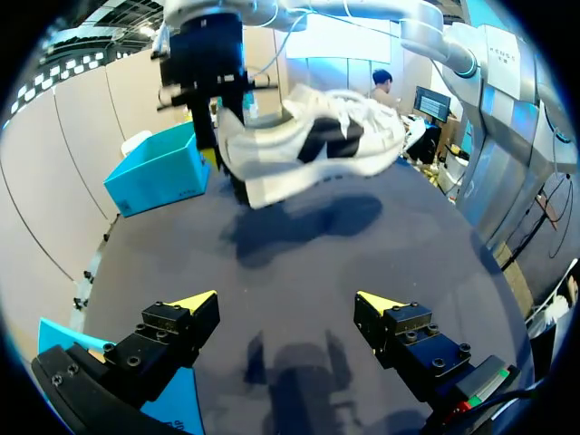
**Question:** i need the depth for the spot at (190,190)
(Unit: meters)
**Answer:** 0.45 m

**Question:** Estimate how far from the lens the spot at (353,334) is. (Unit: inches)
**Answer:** 9 in

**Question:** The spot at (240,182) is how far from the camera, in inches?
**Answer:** 9 in

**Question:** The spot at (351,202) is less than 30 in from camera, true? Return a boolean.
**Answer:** true

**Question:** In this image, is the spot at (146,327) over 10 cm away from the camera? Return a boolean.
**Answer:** false

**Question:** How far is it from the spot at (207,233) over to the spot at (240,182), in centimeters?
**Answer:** 20 cm

